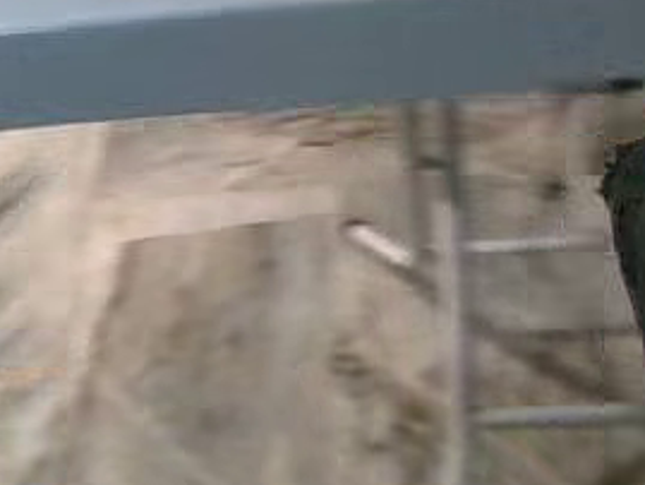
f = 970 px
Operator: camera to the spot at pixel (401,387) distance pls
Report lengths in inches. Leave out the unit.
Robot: 42.2
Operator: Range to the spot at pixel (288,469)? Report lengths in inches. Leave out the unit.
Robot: 40.3
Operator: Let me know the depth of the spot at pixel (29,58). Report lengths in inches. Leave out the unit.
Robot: 12.4
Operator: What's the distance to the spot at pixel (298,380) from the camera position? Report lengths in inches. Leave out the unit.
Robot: 43.3
